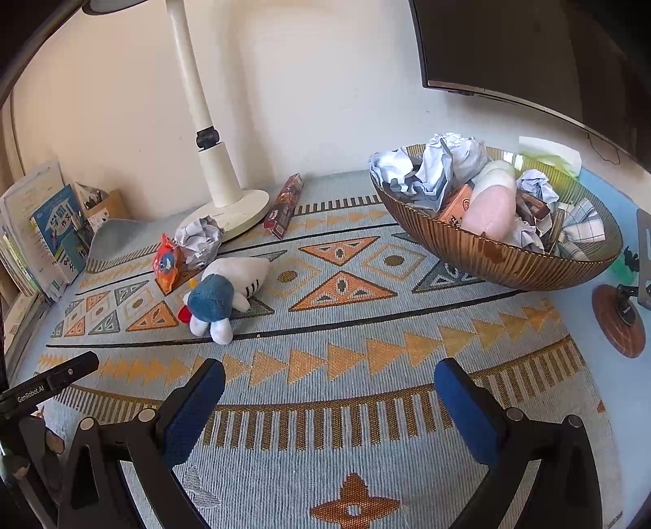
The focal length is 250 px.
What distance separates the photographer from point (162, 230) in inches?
15.42

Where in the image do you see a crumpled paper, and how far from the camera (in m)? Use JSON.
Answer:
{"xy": [200, 241], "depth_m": 0.242}

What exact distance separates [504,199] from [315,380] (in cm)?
16.1

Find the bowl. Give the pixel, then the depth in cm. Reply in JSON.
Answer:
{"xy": [487, 252], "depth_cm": 12.1}

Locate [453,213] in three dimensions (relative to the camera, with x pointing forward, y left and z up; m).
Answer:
(0.167, -0.094, 0.057)

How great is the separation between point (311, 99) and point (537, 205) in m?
0.347

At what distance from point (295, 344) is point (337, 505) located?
112 millimetres

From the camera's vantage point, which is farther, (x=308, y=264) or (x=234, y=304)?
(x=308, y=264)

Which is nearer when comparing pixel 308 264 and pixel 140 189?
pixel 308 264

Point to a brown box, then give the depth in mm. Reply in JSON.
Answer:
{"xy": [284, 205], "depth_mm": 310}

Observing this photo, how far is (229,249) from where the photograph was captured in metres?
0.286

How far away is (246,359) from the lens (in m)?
0.171

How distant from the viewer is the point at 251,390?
0.498 ft

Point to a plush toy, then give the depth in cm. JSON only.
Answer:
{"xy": [228, 291], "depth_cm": 18.0}

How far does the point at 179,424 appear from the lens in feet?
0.202

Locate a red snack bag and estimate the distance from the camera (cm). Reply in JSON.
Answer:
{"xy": [167, 263], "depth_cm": 24.3}

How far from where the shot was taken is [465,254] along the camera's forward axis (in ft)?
0.447

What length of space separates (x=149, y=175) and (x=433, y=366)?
1.812ft

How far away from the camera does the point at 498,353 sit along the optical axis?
139 mm

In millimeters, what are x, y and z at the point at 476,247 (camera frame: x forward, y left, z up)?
(124, -84, 24)

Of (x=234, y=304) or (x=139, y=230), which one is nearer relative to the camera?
(x=234, y=304)

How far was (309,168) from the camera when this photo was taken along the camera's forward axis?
397 mm
